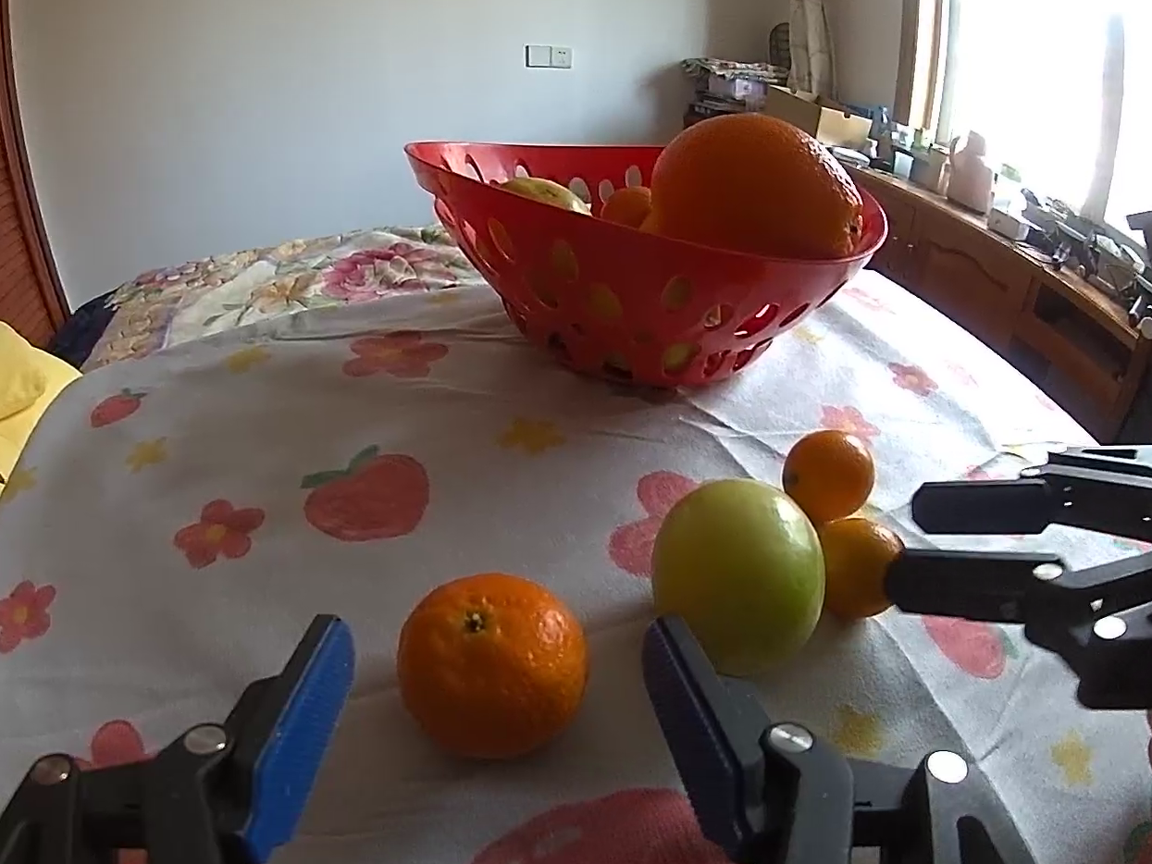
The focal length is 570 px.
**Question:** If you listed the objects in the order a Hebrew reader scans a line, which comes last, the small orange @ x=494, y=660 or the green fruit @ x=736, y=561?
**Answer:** the small orange

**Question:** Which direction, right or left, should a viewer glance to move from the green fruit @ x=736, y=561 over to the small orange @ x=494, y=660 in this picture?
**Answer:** left

